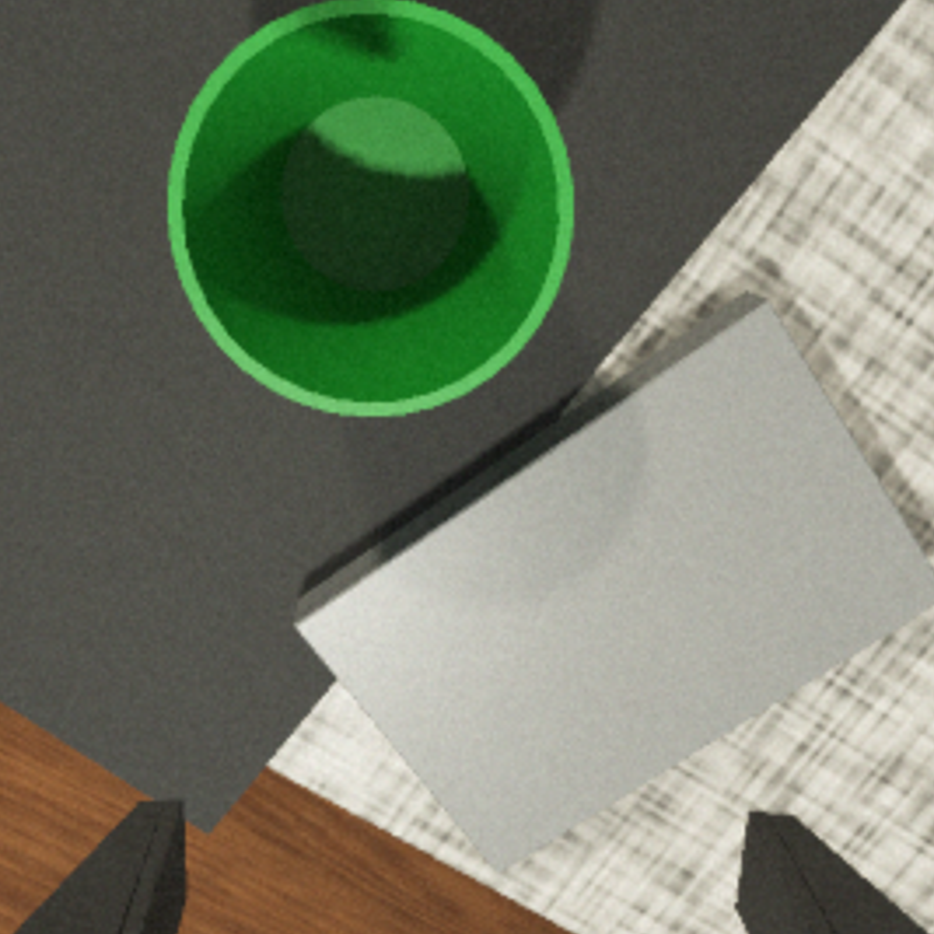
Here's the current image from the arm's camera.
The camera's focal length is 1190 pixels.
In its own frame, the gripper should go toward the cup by 1.4 centimetres to the left and 5.9 centimetres up.
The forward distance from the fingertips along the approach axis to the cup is 22.8 centimetres.
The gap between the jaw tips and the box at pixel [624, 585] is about 22.4 centimetres.
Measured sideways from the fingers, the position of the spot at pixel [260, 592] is 5.0 centimetres to the left.
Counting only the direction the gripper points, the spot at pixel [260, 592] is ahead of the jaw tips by 23.3 centimetres.
